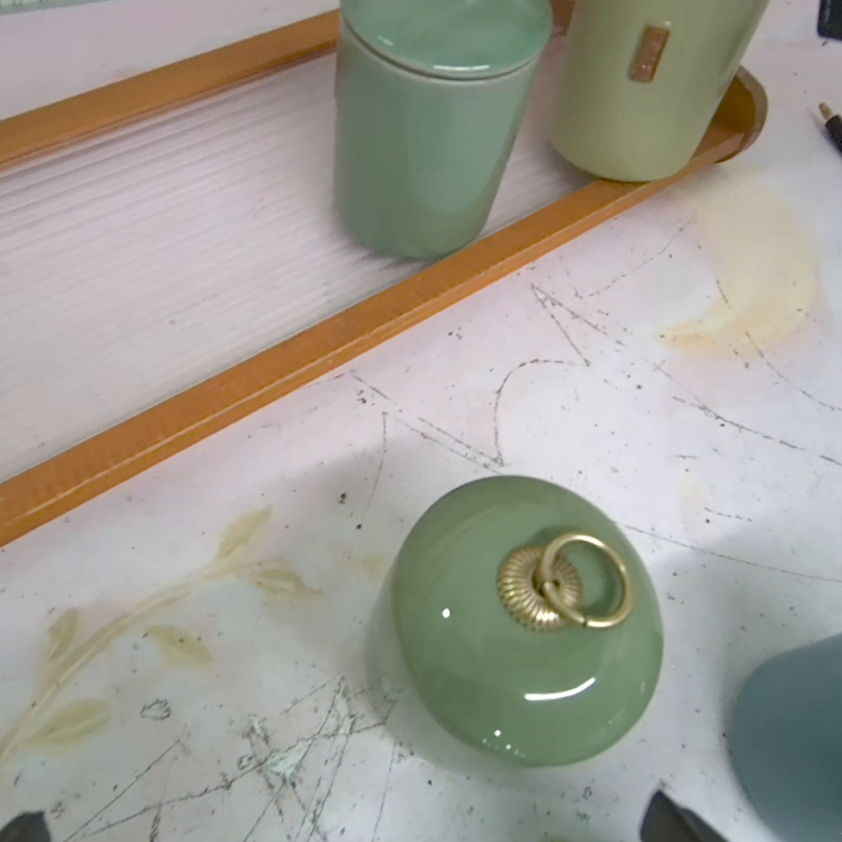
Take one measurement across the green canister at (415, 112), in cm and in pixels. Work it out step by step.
Actual span: about 7.3 cm
Edge pixels: (336, 112), (521, 114)
Apparent span = sqrt((521 - 336)^2 + (114 - 112)^2) = 185 px
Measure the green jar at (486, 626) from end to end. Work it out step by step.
Actual span: about 7.1 cm
Edge pixels: (394, 639), (656, 603)
Apparent span = sqrt((656 - 394)^2 + (639 - 603)^2) = 264 px
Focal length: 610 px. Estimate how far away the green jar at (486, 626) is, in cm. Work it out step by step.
Distance from the camera = focal length * actual span / apparent span = 610 * 7.1 / 264 = 16.4 cm
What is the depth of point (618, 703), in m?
0.155
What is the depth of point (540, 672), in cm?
15.2
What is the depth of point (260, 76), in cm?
33.9
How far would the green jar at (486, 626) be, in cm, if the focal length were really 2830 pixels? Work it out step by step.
Distance from the camera = focal length * actual span / apparent span = 2830 * 7.1 / 264 = 76.1 cm
